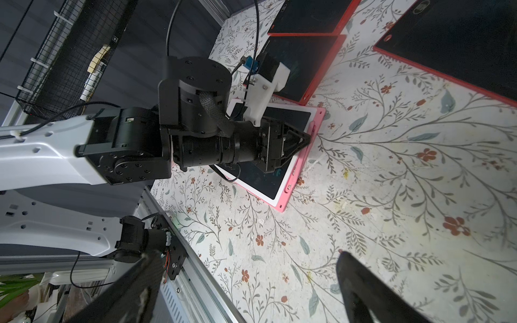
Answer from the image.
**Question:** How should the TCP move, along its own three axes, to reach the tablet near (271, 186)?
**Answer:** Right 37 mm / down 107 mm / forward 219 mm

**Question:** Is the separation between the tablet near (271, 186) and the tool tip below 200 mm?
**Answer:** No

